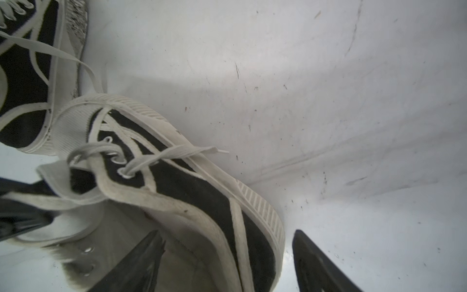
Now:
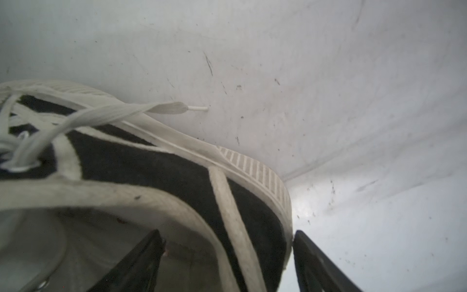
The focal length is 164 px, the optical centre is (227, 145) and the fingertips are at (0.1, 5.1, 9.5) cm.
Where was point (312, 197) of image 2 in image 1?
[306, 184]
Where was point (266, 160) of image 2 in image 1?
[270, 147]
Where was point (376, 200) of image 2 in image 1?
[364, 196]
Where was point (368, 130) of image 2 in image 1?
[357, 132]
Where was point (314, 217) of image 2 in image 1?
[307, 204]
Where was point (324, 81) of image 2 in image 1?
[322, 90]
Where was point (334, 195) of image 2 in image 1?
[326, 185]
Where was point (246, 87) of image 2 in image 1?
[261, 88]
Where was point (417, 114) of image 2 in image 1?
[401, 123]
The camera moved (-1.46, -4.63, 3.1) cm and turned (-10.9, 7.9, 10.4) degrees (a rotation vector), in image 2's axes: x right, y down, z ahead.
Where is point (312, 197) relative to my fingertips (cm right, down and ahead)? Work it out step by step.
In image 1: (306, 184)
Lens distortion: small
Without the rotation = (306, 184) rotated by (10.9, -7.9, -10.4) degrees = (281, 139)
Disparity in y = 139 - 197 = -58 px
Pixels from centre = 139 - 145 = -6 px
Depth = (focal length × move down - pixels from centre × move ahead) / disparity = (164 × (-4.63) - (-6) × 3.1) / (-58) = (-759.32 - (-18.6)) / (-58) = -740.72 / (-58) = 12.8 cm
Right of the camera ≈ 6.7 cm
Down from the camera ≈ 3.8 cm
Offset = (right, down, depth) - fingertips = (6.7, 3.8, 12.8) - (0.1, 5.1, 9.5) = (6.6, -1.3, 3.3) cm
Between the fingers? no
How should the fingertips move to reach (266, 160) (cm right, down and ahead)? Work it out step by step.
In image 1: (270, 147)
Lens distortion: small
Without the rotation = (270, 147) rotated by (10.9, -7.9, -10.4) degrees = (244, 110)
Disparity in y = 110 - 160 = -50 px
Pixels from centre = 110 - 145 = -35 px
Depth = (focal length × move down - pixels from centre × move ahead) / disparity = (164 × (-4.63) - (-35) × 3.1) / (-50) = (-759.32 - (-108.5)) / (-50) = -650.82 / (-50) = 13.0 cm
Right of the camera = (x - centre x) × depth / focal length = (266 - 227) × 13.0 / 164 = 3.1 cm
Down from the camera = (y - centre y) × depth / focal length = (160 - 145) × 13.0 / 164 = 1.2 cm
Offset = (right, down, depth) - fingertips = (3.1, 1.2, 13.0) - (0.1, 5.1, 9.5) = (3.0, -3.9, 3.5) cm
Between the fingers? no
